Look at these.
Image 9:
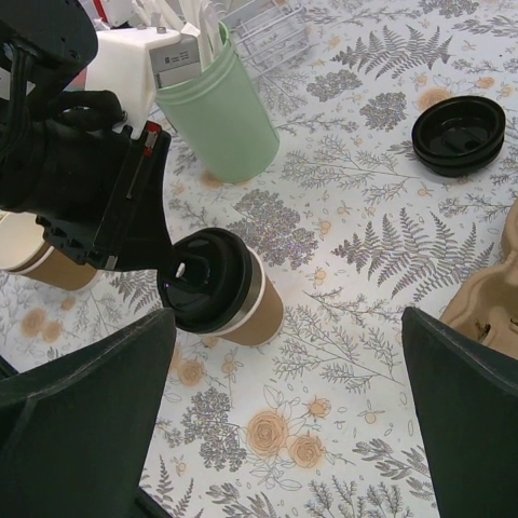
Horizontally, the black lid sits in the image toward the right.
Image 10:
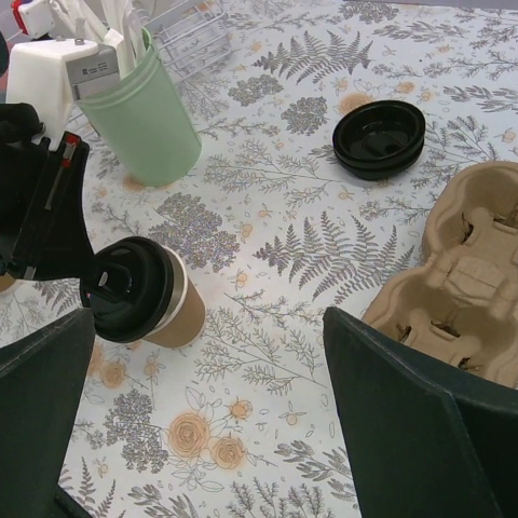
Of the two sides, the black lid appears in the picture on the right.
